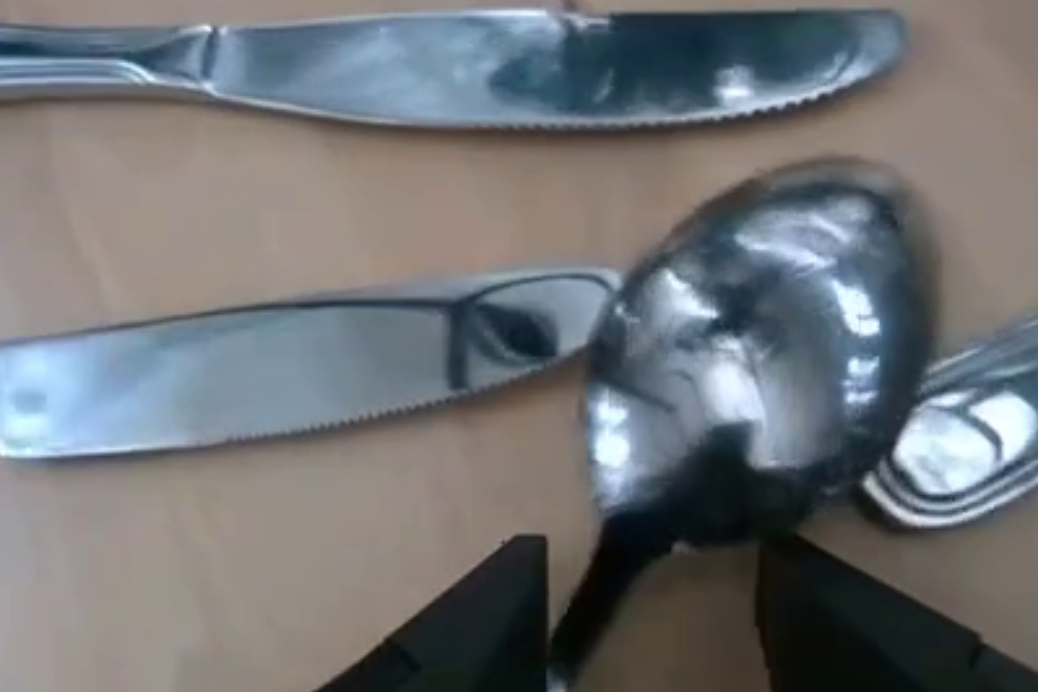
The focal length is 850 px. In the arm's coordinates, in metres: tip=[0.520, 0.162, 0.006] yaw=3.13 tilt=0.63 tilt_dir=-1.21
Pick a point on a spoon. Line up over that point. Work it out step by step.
Spoon: pixel (758, 375)
Spot straight below the gripper: (668, 566)
Gap right in the image ≈ 0.013 m
Gap up in the image ≈ 0.022 m
Image right, in the arm's axes = (cos(yaw), sin(yaw)) = (cos(3.13), sin(3.13)) = (-1.000, 0.012)
Image up, in the arm's axes = (-sin(yaw), cos(yaw)) = (-0.012, -1.000)
Move = gap right · image right + gap up · image up = 0.013 · (-1.000, 0.012) + 0.022 · (-0.012, -1.000) = (-0.013, -0.022) m
New position = tip + move = (0.520, 0.162) + (-0.013, -0.022) = (0.507, 0.140) m
Length of the move = √((-0.013)² + (-0.022)²) = 0.026 m
Lined up to begin with (within 0.02 m)? 0.026 ≥ 0.02, so no
